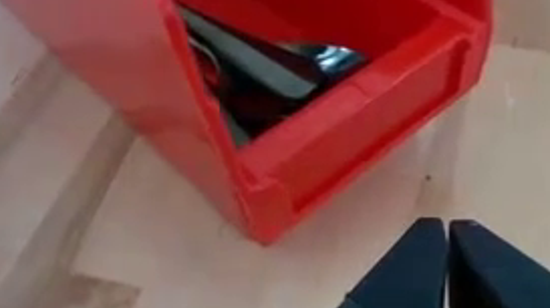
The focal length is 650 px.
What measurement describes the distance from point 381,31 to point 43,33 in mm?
134

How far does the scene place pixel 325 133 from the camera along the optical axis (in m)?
0.18

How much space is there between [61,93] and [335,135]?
0.441 feet

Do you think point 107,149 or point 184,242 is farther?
point 107,149

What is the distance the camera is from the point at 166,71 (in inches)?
6.04

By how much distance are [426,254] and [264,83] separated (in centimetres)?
16.6

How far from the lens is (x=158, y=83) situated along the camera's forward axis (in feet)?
0.56

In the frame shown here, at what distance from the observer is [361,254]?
0.21 m

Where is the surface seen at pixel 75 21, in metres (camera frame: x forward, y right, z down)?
(0.207, -0.059, -0.040)

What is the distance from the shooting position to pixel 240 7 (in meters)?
0.29

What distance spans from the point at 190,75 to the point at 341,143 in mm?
58

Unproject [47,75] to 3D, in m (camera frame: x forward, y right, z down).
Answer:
(0.277, -0.089, -0.032)

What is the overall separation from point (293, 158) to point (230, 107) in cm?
8.2

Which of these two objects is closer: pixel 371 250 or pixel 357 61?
pixel 371 250

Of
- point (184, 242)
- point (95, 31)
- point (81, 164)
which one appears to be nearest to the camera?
point (95, 31)

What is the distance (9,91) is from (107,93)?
5.3cm

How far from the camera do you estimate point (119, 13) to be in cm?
15.9

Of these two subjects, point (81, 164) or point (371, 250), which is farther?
point (81, 164)

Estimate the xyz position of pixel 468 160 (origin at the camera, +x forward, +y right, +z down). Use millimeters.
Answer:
(227, 69, 2)

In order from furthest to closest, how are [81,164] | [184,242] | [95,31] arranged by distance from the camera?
[81,164]
[184,242]
[95,31]

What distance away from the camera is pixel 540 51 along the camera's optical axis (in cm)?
26.0

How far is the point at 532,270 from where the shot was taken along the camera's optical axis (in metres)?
0.08

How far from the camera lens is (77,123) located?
258 millimetres
